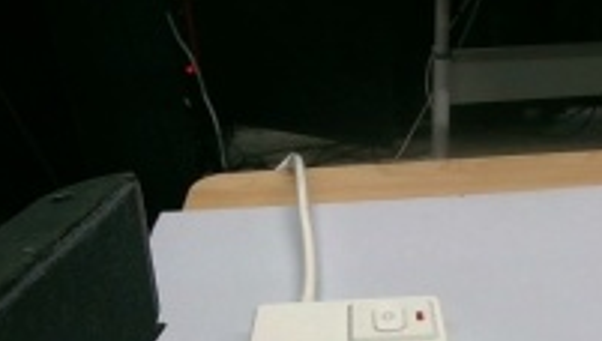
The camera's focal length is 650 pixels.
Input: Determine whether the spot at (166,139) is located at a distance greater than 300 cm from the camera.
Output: nope
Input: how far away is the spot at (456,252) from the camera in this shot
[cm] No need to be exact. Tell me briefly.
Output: The spot at (456,252) lies at roughly 38 cm from the camera.
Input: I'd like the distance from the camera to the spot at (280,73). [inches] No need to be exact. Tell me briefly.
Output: Relative to the camera, the spot at (280,73) sits at a depth of 83 in.
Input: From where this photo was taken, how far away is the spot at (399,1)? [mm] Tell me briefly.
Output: From where the picture was taken, the spot at (399,1) is about 2044 mm away.
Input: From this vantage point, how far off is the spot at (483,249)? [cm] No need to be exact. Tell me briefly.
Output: Relative to the camera, the spot at (483,249) sits at a depth of 38 cm.
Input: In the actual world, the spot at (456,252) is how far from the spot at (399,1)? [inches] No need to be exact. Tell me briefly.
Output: The Euclidean distance from the spot at (456,252) to the spot at (399,1) measures 70 in.
